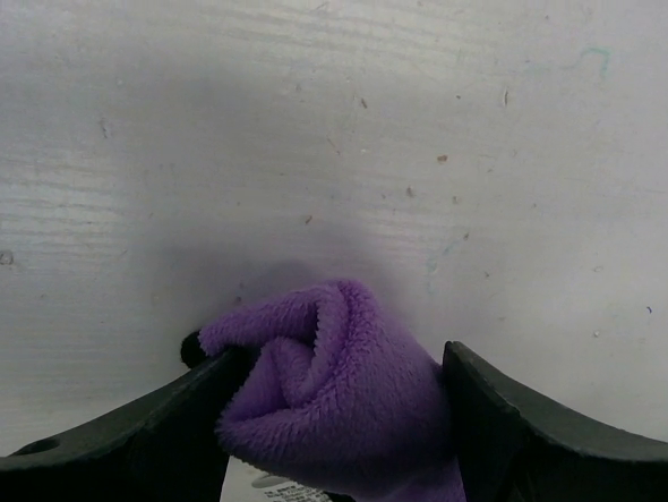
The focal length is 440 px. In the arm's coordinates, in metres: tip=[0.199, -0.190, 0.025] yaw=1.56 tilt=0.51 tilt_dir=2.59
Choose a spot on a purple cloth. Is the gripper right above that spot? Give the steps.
Purple cloth: pixel (341, 410)
Going straight down, the gripper lands at: (345, 348)
Offset right in the picture ≈ -0.011 m
Offset up in the picture ≈ 0.008 m (measured parallel to the ground, though from here the point appears below the landing spot)
Picture right, in the arm's axes = (cos(yaw), sin(yaw)) = (cos(1.56), sin(1.56)) = (0.011, 1.000)
Picture up, in the arm's axes = (-sin(yaw), cos(yaw)) = (-1.000, 0.011)
Move = offset right × picture right + offset up × picture up = -0.011 × (0.011, 1.000) + 0.008 × (-1.000, 0.011) = (-0.008, -0.011) m
Goal = tip + move = (0.199, -0.190) + (-0.008, -0.011) = (0.191, -0.201) m
Length of the move = √((-0.008)² + (-0.011)²) = 0.014 m
Lined up (within 0.02 m)? 0.014 < 0.02, so yes
